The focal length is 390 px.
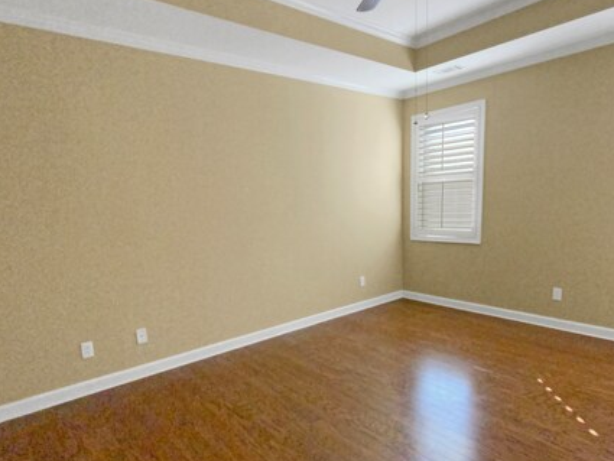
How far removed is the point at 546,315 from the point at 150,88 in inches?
161

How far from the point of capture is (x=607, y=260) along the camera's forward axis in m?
3.34

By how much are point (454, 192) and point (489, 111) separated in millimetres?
905

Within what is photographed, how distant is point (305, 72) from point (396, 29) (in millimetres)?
929

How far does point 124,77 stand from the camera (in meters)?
2.95

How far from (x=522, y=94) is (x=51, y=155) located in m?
4.08

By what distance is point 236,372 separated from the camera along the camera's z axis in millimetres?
3028

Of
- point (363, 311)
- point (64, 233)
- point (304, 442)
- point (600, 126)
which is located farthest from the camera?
point (363, 311)

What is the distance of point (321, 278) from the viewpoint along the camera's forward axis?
4236 mm

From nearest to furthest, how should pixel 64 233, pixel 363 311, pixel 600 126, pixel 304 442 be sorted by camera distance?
1. pixel 304 442
2. pixel 64 233
3. pixel 600 126
4. pixel 363 311

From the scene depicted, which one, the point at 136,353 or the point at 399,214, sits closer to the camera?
the point at 136,353

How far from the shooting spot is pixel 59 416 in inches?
96.3

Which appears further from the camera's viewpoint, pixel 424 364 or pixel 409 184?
pixel 409 184

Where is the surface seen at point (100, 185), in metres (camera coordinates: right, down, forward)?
(-1.46, -0.30, 2.83)

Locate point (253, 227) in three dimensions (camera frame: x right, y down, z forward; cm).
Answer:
(-49, 0, 365)

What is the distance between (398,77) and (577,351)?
3156mm

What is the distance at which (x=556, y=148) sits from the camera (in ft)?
12.0

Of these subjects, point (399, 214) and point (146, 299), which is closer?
point (146, 299)

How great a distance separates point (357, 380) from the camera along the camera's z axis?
9.12ft

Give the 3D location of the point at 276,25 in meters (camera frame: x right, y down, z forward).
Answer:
(-0.22, -1.51, 3.09)

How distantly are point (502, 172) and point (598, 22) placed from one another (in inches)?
55.6

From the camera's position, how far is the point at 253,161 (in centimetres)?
363

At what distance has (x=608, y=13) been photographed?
292 cm
